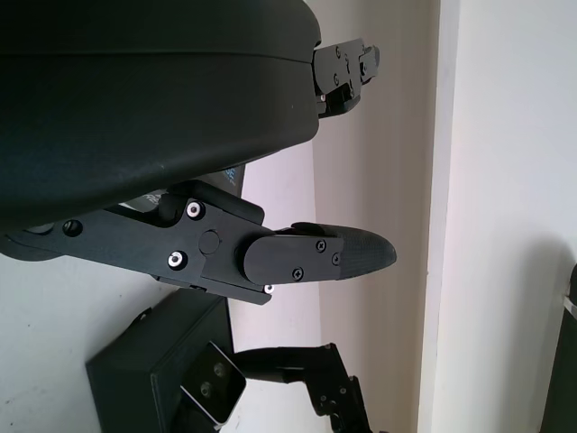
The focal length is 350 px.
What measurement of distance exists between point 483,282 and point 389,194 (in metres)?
0.202

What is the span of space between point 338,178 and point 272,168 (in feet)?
0.602

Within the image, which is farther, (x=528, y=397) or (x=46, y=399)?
(x=528, y=397)

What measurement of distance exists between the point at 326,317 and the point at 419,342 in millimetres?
162

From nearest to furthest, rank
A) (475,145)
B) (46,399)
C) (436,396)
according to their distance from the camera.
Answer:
(46,399)
(475,145)
(436,396)

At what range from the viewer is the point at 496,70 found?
451mm

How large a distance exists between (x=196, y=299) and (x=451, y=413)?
0.635 m

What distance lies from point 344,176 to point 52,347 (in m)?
0.457

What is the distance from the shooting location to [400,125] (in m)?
0.503

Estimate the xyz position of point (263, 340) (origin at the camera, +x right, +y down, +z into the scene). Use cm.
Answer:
(-2.7, 13.9, 38.5)

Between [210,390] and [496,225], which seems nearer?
[210,390]

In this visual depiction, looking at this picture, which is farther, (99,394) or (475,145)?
(475,145)

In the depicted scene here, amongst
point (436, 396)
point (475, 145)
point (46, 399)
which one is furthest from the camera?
point (436, 396)

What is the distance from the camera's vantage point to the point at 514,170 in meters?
0.485

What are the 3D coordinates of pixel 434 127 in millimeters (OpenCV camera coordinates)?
(196, -115, 473)

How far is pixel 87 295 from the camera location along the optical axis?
160mm

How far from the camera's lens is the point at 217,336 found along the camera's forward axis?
206mm

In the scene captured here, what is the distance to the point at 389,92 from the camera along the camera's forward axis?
49.2 cm

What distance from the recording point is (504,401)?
1.996 feet

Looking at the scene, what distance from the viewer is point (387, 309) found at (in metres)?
0.610

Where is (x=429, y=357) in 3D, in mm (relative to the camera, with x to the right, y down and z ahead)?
(236, 241, 585)

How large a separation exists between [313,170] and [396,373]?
0.407 metres

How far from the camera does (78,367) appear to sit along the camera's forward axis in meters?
0.158
